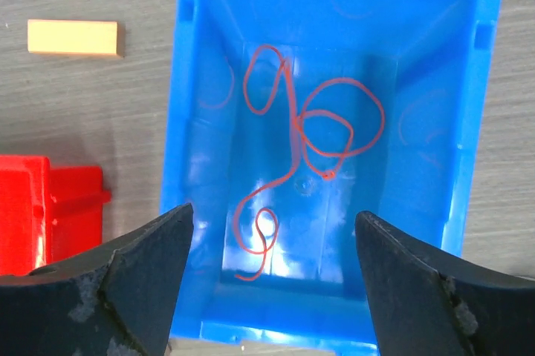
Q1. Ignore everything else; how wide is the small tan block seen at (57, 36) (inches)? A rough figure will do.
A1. about 1 inch

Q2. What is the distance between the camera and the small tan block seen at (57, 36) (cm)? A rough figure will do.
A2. about 26 centimetres

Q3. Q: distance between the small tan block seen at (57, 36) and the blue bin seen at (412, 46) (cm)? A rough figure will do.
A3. about 28 centimetres

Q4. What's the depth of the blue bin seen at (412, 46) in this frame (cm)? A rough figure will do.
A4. about 22 centimetres

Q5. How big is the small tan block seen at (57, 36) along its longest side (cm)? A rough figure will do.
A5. about 8 centimetres

